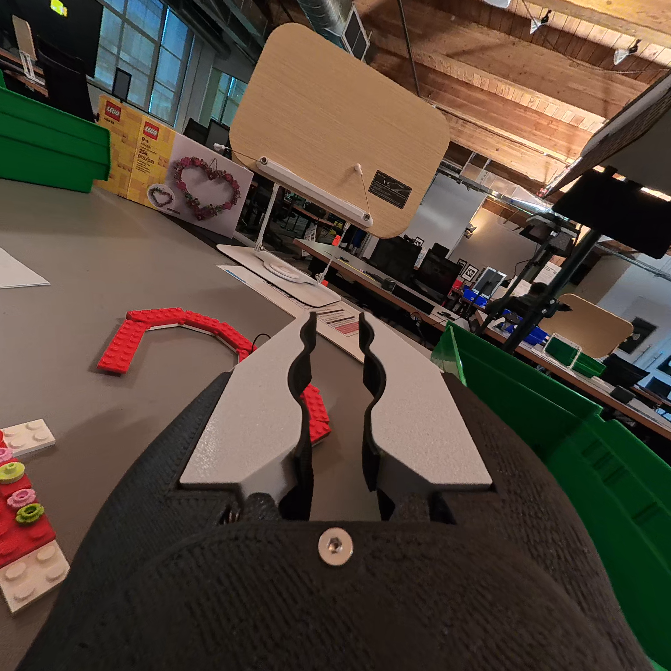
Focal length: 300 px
How far away does point (193, 417) sit from the point where this was shot? Answer in m. Just the number.

0.080

How far away does point (303, 28) sit from the point where this was shot? Answer in m. Just the number.

0.490

Which lies at the greater depth: point (449, 268) or point (609, 552)?

point (449, 268)

Does the camera see point (594, 135) at a greater distance than point (381, 428)? (Y/N)

Y

Determine whether point (617, 503) is located at a distance greater than 0.43 m from the camera. (Y/N)

N

